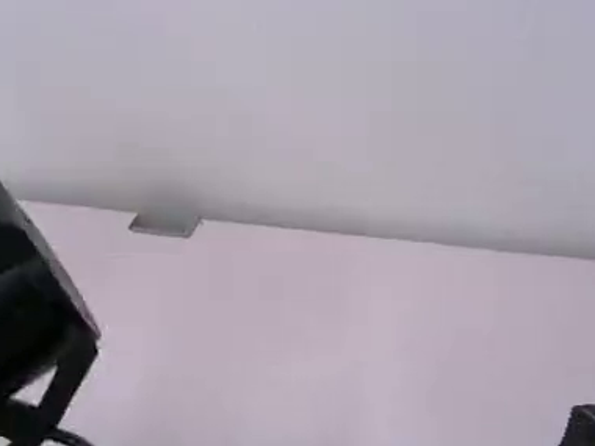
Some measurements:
**Question:** Does the spot at pixel (x=237, y=321) or the spot at pixel (x=63, y=190) sit farther from the camera? Use a full sentence.
**Answer:** As for the spot at pixel (x=237, y=321) and the spot at pixel (x=63, y=190), the farther away is the spot at pixel (x=63, y=190).

**Question:** What's the depth to the spot at pixel (x=199, y=246), in cm? Use a full sentence.
**Answer:** Looking through the camera, the spot at pixel (x=199, y=246) is about 56.2 cm away.

**Question:** Please determine whether the spot at pixel (x=536, y=32) is closer to the camera than the spot at pixel (x=288, y=197). Yes or no?
**Answer:** Yes

**Question:** What distance separates the spot at pixel (x=354, y=43) from the camera, in cm? Use a full sentence.
**Answer:** Seen from the camera, the spot at pixel (x=354, y=43) lies at a depth of 49.4 cm.

**Question:** Roughly how far is the spot at pixel (x=547, y=174) from the spot at pixel (x=354, y=43) in the actual scene, in cm? Use a full sentence.
**Answer:** The 3D distance between the spot at pixel (x=547, y=174) and the spot at pixel (x=354, y=43) comes to 19.5 cm.

**Question:** Please tell me the depth of the spot at pixel (x=547, y=174) as seen from the camera. Measure in cm. Use a full sentence.
**Answer:** Seen from the camera, the spot at pixel (x=547, y=174) lies at a depth of 52.2 cm.

**Question:** need distance the spot at pixel (x=237, y=321) to the spot at pixel (x=536, y=32)
Measure in cm. Use a full sentence.
**Answer:** The direct distance between the spot at pixel (x=237, y=321) and the spot at pixel (x=536, y=32) works out to 31.5 cm.

**Question:** How far would I have to move to get from the spot at pixel (x=199, y=246) to the spot at pixel (x=63, y=190) in a straight line, in cm? Use a full sentence.
**Answer:** As the crow flies, the spot at pixel (x=199, y=246) to the spot at pixel (x=63, y=190) is 19.1 cm.

